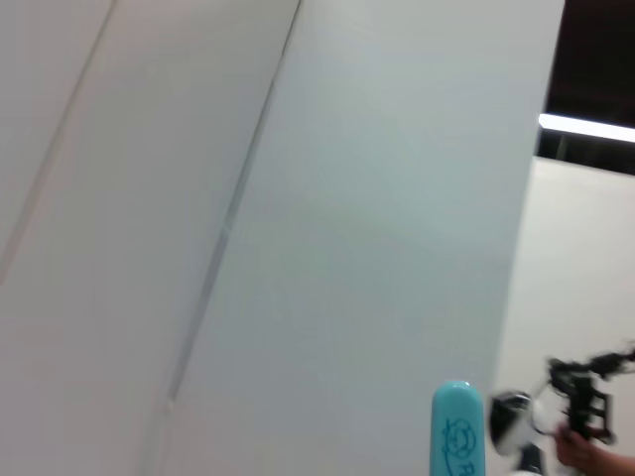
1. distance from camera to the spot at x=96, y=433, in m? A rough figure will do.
I'd estimate 0.63 m.
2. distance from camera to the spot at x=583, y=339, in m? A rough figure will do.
I'd estimate 2.54 m.
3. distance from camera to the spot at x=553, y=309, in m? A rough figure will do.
I'd estimate 2.60 m.
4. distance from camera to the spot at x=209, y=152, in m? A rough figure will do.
I'd estimate 0.72 m.
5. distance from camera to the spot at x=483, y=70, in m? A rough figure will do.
I'd estimate 0.83 m.
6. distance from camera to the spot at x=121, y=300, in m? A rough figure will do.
I'd estimate 0.61 m.
